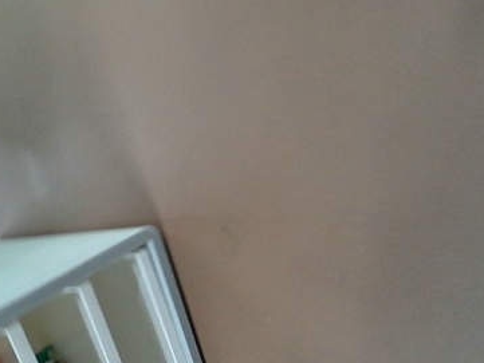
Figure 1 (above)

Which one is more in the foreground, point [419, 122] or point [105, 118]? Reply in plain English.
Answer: Point [419, 122].
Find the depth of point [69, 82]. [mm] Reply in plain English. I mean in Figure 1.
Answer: 480mm or so.
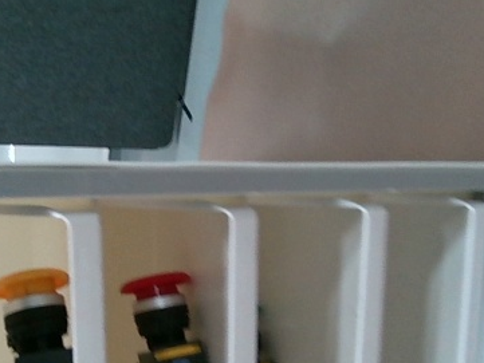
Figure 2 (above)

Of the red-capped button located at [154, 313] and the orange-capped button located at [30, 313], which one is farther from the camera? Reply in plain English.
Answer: the red-capped button
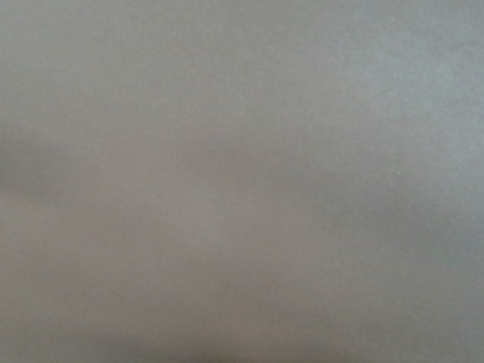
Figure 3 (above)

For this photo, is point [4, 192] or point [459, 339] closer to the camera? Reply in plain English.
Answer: Point [4, 192] is closer to the camera.
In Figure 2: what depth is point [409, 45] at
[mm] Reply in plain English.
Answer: I'd say 363mm.
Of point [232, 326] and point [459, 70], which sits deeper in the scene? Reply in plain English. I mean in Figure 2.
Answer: Point [459, 70] is further.
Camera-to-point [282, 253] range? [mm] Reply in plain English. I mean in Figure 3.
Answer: The depth is 375mm.
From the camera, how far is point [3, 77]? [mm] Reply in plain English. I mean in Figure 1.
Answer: I'd estimate 546mm.
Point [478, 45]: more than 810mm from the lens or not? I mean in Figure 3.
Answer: No.
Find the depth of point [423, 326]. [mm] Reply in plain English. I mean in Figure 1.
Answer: Roughly 337mm from the viewpoint.
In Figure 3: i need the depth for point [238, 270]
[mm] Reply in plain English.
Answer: Around 375mm.
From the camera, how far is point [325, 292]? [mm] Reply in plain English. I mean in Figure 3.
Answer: 388mm, roughly.
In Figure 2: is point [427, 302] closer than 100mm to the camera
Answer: No.
